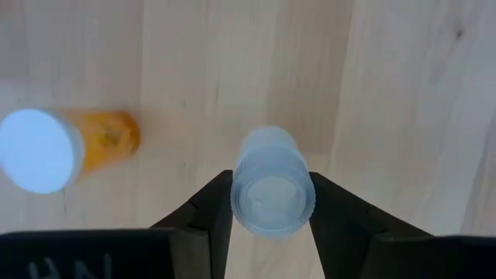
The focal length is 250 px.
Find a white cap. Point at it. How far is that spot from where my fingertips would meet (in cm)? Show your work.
Where the fingertips would meet: at (273, 186), depth ≈ 11.0 cm
White cap: at (42, 147), depth ≈ 12.9 cm
Ahead = object depth − fingertip depth = 12.9 − 11.0 = 1.9 cm
Right of the fingertips ≈ -11.8 cm
Down from the fingertips ≈ -1.6 cm
Total distance = √(ahead² + right² + down²) = √(1.9² + (-11.8)² + (-1.6)²) = 12.1 cm
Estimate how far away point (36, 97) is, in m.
0.199
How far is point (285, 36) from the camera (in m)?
0.166
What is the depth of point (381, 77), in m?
0.162
